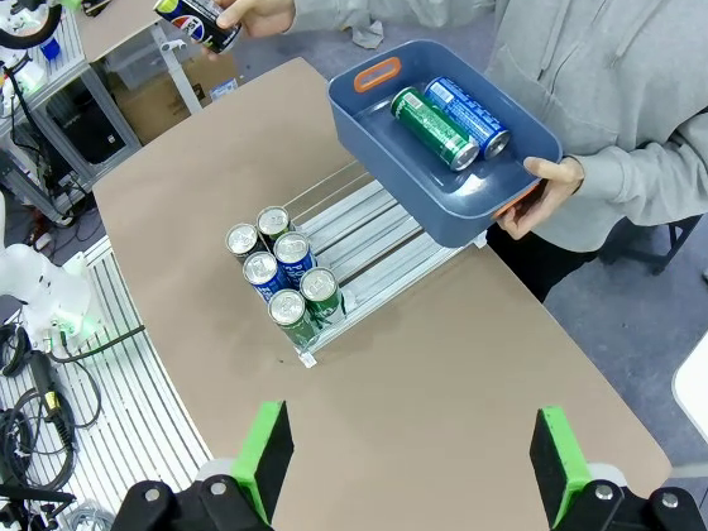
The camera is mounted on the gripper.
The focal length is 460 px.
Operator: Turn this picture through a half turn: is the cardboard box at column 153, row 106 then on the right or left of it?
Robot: right
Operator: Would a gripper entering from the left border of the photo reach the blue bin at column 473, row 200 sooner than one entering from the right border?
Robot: no
